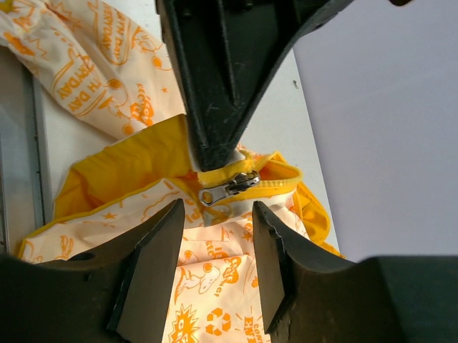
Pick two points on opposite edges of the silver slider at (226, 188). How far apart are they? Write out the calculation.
Physical span ≈ 3.6 cm
Edge pixels: (200, 200), (259, 175)
Span in the image = √((259 − 200)² + (200 − 175)²) = 64 px
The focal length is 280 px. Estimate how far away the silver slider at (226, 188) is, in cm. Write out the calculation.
Depth = focal length × physical span ÷ span in the image = 280 × 3.6 ÷ 64 = 15.8 cm
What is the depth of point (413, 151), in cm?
66.3
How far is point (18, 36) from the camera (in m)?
0.220
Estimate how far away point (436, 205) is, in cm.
63.6
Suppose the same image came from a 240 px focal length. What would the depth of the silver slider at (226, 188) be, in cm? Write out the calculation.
Depth = focal length × physical span ÷ span in the image = 240 × 3.6 ÷ 64 = 13.5 cm
